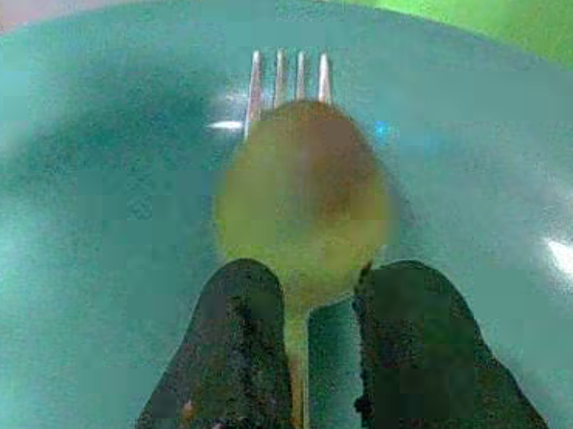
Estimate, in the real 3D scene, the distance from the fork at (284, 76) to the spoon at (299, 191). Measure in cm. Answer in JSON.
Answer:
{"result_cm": 4.0}
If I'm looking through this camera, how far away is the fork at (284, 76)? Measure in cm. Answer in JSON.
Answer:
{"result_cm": 15.1}
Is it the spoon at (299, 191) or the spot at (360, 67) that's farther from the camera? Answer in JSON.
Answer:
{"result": "spot at (360, 67)"}
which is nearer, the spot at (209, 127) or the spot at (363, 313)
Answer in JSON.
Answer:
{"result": "spot at (363, 313)"}
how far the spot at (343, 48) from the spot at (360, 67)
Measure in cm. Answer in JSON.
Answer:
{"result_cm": 0.6}
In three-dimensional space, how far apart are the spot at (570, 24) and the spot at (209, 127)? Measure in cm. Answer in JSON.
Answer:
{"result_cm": 8.9}
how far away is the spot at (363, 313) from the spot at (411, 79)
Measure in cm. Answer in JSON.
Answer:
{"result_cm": 7.9}
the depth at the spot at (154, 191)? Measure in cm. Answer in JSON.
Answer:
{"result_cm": 14.5}
